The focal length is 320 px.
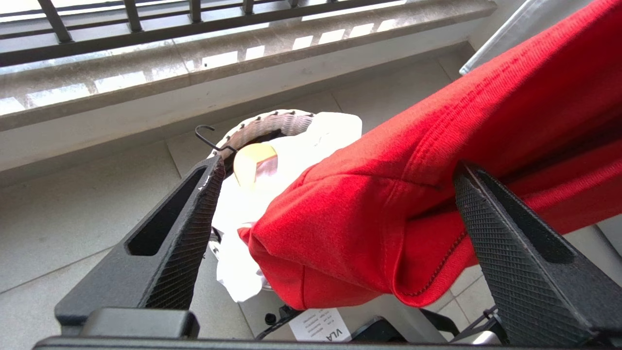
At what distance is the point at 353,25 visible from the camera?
3.388ft

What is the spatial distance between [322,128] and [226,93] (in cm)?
37.6

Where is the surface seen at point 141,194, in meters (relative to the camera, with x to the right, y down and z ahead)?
(-0.492, 0.040, 0.898)

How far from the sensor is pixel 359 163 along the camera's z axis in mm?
176

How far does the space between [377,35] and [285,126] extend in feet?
1.920

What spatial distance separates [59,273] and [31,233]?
0.128m

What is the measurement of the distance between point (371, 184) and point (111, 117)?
79.7cm

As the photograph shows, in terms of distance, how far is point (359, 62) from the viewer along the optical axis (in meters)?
1.158

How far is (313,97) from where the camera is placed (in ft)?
3.964

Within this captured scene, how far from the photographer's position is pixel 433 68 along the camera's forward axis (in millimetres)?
1494

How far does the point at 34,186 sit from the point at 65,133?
0.722 ft

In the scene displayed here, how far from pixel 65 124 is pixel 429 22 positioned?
1.180 m

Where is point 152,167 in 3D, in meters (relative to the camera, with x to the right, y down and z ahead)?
(-0.478, -0.040, 0.938)

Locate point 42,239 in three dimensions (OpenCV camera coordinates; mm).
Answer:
(-675, 148, 778)

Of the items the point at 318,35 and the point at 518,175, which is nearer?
the point at 518,175

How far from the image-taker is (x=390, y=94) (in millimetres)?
1350

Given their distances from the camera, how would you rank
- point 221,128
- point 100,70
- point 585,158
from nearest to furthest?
1. point 585,158
2. point 100,70
3. point 221,128

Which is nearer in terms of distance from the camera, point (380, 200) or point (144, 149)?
point (380, 200)

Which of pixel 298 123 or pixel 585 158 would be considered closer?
pixel 585 158

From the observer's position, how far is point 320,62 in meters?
1.038

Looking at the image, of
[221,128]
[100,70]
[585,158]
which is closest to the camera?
[585,158]

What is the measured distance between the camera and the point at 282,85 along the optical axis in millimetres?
1028

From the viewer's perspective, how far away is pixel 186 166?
0.966 m
